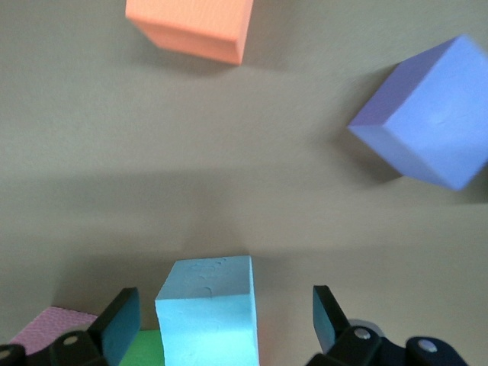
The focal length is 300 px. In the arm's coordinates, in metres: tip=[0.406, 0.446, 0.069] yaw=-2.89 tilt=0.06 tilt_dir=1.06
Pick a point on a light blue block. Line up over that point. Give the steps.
Light blue block: at (206, 303)
Where the gripper would land: (235, 244)
Offset right in the picture ≈ -0.014 m
Offset up in the picture ≈ -0.015 m
Picture right, in the arm's axes = (cos(yaw), sin(yaw)) = (cos(-2.89), sin(-2.89)) = (-0.969, -0.249)
Picture up, in the arm's axes = (-sin(yaw), cos(yaw)) = (0.249, -0.969)
Move = offset right * picture right + offset up * picture up = -0.014 * (-0.969, -0.249) + (-0.015) * (0.249, -0.969) = (0.010, 0.018) m
Goal = tip + move = (0.406, 0.446) + (0.010, 0.018) = (0.416, 0.464) m
Distance to move = sqrt(0.010^2 + 0.018^2) = 0.021 m
Lined up to begin with (within 0.02 m)? 0.021 >= 0.02, so no
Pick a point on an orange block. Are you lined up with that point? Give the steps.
Orange block: at (206, 28)
Where the gripper would land: (235, 244)
Offset right in the picture ≈ -0.009 m
Offset up in the picture ≈ 0.140 m
Picture right, in the arm's axes = (cos(yaw), sin(yaw)) = (cos(-2.89), sin(-2.89)) = (-0.969, -0.249)
Picture up, in the arm's axes = (-sin(yaw), cos(yaw)) = (0.249, -0.969)
Move = offset right * picture right + offset up * picture up = -0.009 * (-0.969, -0.249) + 0.140 * (0.249, -0.969) = (0.044, -0.133) m
Goal = tip + move = (0.406, 0.446) + (0.044, -0.133) = (0.450, 0.313) m
Distance to move = sqrt(0.044^2 + (-0.133)^2) = 0.140 m
Lined up (within 0.02 m)? 0.140 >= 0.02, so no
